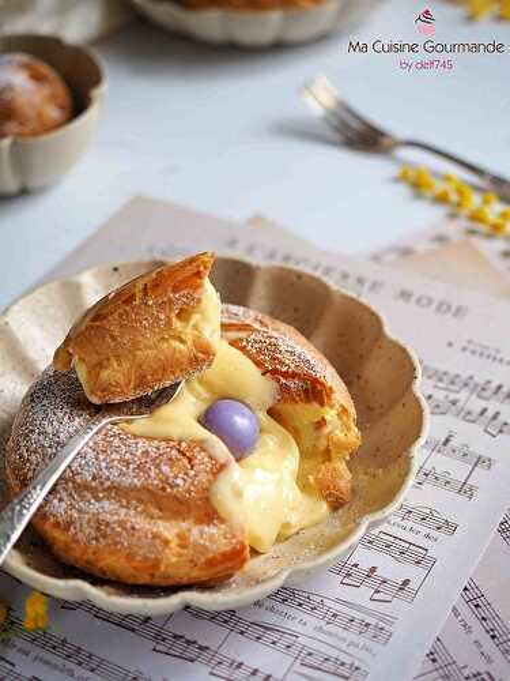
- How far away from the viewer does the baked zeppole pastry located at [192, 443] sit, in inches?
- 17.2 inches
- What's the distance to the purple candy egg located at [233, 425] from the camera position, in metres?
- 0.444 metres
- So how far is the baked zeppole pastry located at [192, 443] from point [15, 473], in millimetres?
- 53 millimetres
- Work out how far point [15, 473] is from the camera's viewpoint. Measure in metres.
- 0.442 metres
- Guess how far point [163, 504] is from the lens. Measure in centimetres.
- 42.3 centimetres
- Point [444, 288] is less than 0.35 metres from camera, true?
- no
